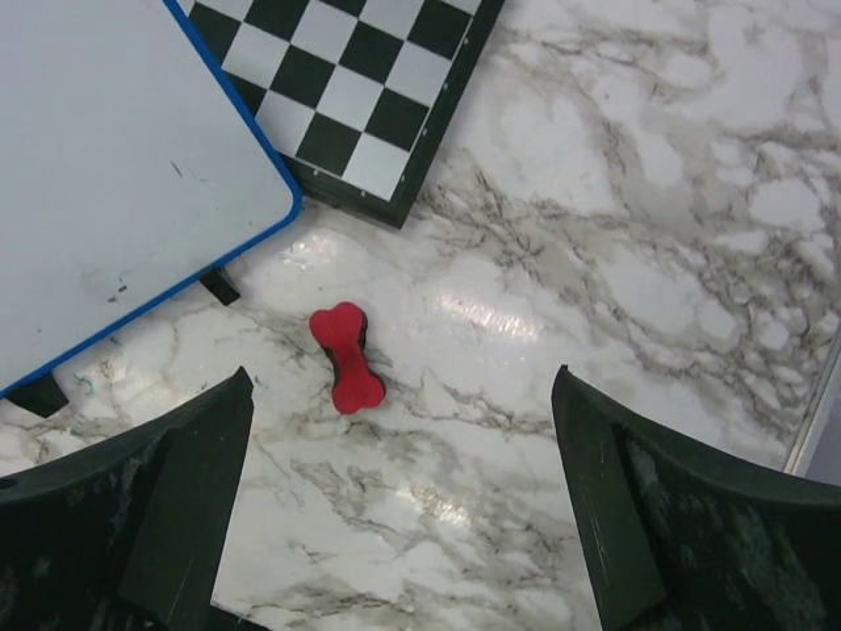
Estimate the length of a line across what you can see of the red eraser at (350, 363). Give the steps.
Real size ~ 7.0 cm
Edge pixels: (333, 308), (365, 407)
Apparent size = sqrt((365 - 333)**2 + (407 - 308)**2) = 104 px
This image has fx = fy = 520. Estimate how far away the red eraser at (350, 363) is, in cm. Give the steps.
Depth = focal length * real size / apparent size = 520 * 7.0 / 104 = 35.0 cm
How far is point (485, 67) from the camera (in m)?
0.38
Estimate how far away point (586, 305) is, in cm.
37.6
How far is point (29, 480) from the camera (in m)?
0.08
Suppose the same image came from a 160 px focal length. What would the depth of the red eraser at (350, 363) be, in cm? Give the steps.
Depth = focal length * real size / apparent size = 160 * 7.0 / 104 = 10.8 cm
